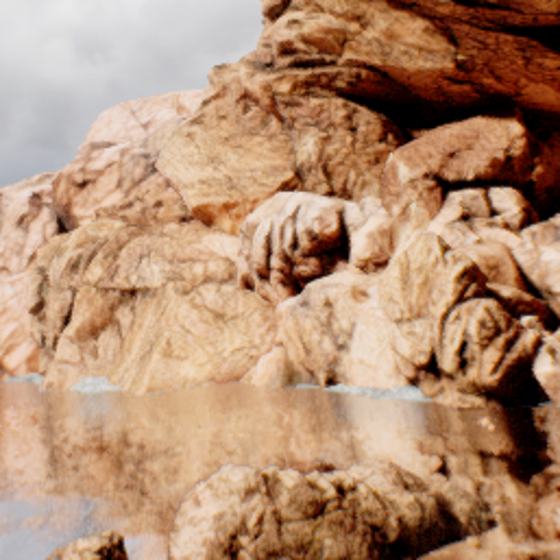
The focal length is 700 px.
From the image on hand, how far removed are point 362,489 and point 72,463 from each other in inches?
711

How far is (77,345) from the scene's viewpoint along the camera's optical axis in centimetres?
6277

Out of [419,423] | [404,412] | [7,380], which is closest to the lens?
[419,423]

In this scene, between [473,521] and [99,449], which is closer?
[473,521]

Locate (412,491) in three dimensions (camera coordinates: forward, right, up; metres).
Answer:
(21.94, 3.42, -5.55)

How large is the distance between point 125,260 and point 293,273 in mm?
18266

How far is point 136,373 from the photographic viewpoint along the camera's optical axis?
56388 mm

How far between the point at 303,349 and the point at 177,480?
21.0 metres

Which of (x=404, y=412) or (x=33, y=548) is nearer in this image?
(x=33, y=548)

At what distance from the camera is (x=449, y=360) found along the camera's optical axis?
36.4 metres

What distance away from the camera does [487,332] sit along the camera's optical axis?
35.6 metres

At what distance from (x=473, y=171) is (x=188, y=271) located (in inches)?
1067

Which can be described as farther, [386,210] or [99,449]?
[386,210]

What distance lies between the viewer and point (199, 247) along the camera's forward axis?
6602 centimetres

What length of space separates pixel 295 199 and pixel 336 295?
12171 mm

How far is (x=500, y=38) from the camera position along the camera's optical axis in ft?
139

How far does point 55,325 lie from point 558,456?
48836 millimetres

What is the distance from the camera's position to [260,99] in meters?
61.4

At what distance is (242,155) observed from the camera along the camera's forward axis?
213ft

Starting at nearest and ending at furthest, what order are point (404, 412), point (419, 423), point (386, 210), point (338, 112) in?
1. point (419, 423)
2. point (404, 412)
3. point (386, 210)
4. point (338, 112)

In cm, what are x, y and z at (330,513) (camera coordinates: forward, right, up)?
(1876, 99, -536)

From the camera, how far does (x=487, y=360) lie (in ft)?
116

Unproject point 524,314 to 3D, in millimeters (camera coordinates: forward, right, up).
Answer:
(40242, 12298, -1298)
